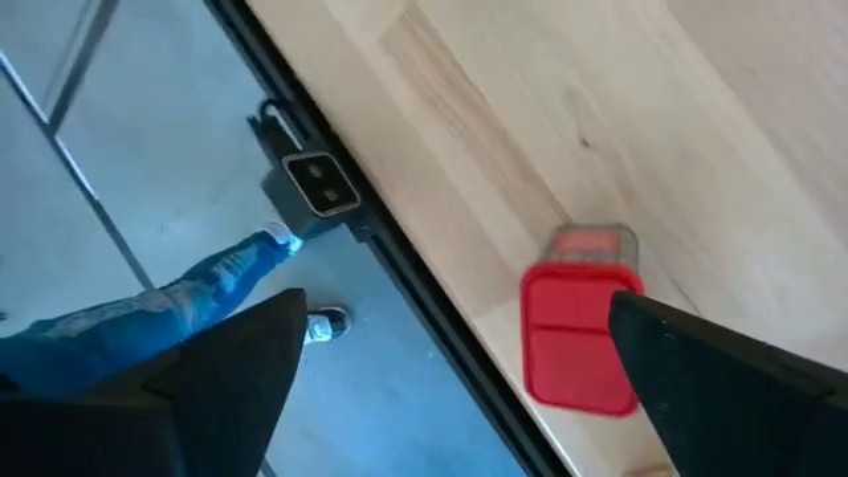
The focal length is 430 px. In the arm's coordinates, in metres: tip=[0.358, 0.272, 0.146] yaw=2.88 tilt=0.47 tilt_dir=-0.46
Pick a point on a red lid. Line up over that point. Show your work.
Red lid: pixel (575, 378)
Going straight down, the gripper lands at: (564, 203)
Error right in the picture ≈ 0.023 m
Error up in the picture ≈ -0.057 m
Picture right, in the arm's axes = (cos(yaw), sin(yaw)) = (cos(2.88), sin(2.88)) = (-0.966, 0.259)
Picture up, in the arm's axes = (-sin(yaw), cos(yaw)) = (-0.259, -0.966)
Move = error right × picture right + error up × picture up = 0.023 × (-0.966, 0.259) + (-0.057) × (-0.259, -0.966) = (-0.007, 0.061) m
Goal = tip + move = (0.358, 0.272) + (-0.007, 0.061) = (0.351, 0.333) m
Length of the move = √((-0.007)² + 0.061²) = 0.061 m
Lined up before the move (within 0.02 m)? 0.061 ≥ 0.02, so no
